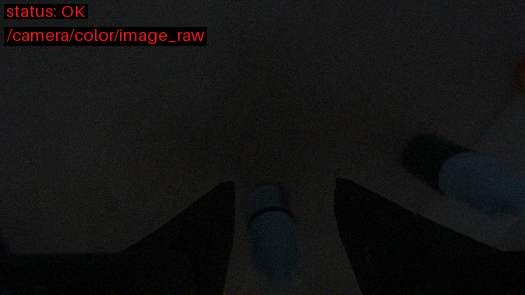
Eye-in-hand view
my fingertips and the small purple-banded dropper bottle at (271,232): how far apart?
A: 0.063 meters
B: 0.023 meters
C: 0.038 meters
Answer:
B
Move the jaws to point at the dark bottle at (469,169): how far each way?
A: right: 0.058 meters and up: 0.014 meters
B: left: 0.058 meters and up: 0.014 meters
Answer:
A
